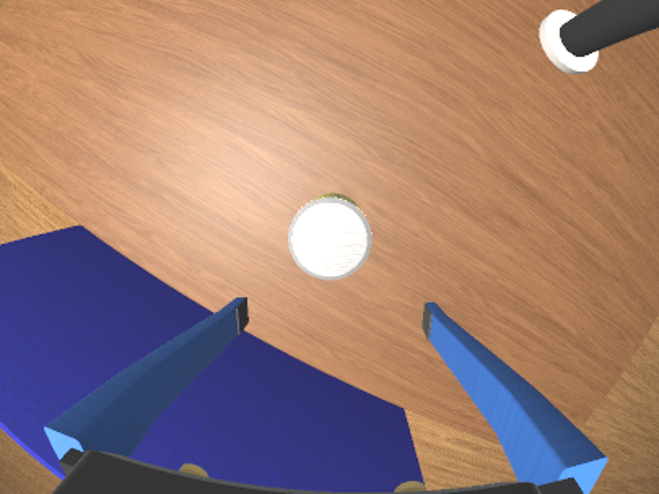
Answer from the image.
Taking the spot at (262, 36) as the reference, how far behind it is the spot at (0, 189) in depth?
775 millimetres
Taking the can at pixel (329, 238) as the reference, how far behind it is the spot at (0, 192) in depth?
860 millimetres
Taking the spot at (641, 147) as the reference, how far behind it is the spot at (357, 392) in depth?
725 millimetres
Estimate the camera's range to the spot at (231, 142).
375 millimetres
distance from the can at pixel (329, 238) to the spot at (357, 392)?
947 millimetres
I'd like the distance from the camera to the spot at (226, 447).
602 millimetres
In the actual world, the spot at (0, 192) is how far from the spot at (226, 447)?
1608 millimetres
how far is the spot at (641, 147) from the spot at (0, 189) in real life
2177 millimetres
